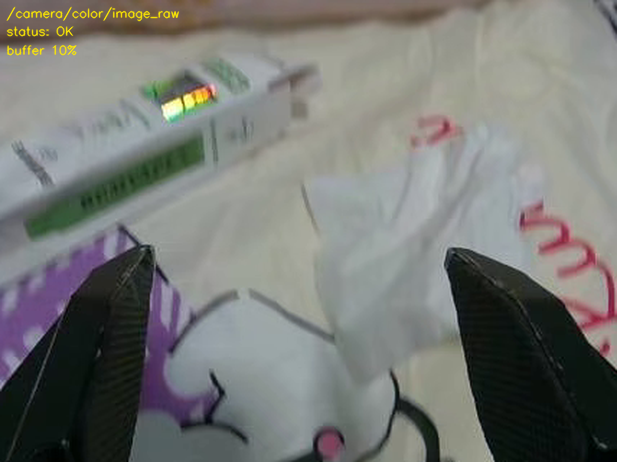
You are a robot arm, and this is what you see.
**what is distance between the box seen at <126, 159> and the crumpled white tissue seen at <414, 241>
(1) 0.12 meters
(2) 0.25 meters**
1

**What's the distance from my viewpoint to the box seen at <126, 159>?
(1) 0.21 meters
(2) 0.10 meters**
1

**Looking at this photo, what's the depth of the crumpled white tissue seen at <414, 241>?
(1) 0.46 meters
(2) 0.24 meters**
2

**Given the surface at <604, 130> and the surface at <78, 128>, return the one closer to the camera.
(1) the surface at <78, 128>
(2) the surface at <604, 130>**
1

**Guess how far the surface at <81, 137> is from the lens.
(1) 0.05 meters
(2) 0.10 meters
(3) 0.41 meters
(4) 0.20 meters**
4

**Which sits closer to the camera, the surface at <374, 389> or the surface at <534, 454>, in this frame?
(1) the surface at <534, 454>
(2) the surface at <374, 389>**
1

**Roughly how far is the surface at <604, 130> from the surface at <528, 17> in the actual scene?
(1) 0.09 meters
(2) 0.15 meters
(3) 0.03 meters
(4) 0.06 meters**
1

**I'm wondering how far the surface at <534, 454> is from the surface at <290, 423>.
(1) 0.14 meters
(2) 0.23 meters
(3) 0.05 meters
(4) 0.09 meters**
1

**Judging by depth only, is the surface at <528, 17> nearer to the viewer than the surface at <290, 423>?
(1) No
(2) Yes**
1

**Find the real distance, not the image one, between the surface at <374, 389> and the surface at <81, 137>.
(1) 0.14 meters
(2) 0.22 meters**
1

